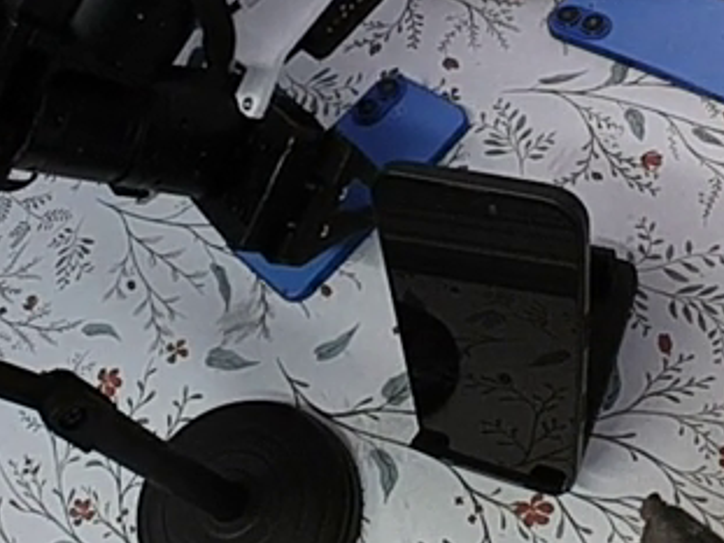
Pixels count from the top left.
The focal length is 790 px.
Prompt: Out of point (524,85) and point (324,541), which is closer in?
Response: point (324,541)

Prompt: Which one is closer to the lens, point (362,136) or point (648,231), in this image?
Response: point (648,231)

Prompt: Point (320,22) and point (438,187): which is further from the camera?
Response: point (320,22)

